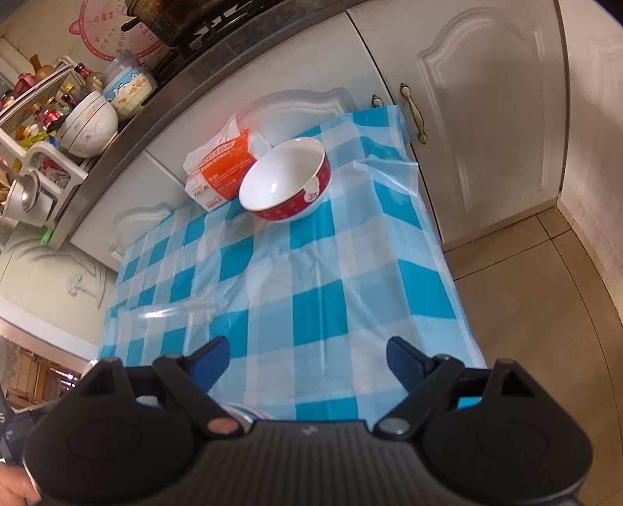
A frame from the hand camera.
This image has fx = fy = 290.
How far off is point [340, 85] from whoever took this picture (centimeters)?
38.5 centimeters.
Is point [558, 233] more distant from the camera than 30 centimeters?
Yep.
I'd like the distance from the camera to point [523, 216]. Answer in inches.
27.6 inches.
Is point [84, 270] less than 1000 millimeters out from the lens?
Yep.
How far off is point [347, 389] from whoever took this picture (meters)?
0.218 meters.
